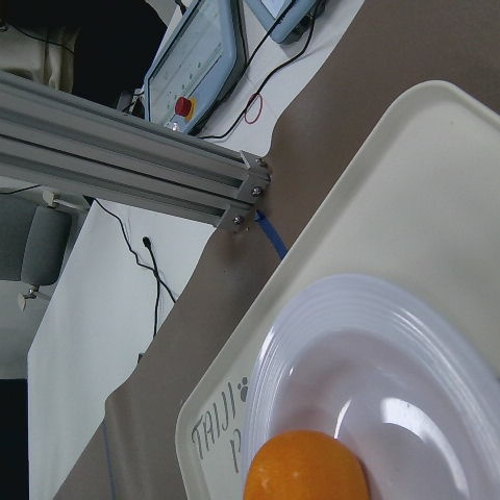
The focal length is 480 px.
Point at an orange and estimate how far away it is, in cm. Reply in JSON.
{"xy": [301, 464], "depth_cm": 26.4}
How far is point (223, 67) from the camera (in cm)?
68.5
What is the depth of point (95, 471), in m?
0.63
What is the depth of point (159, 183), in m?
0.38
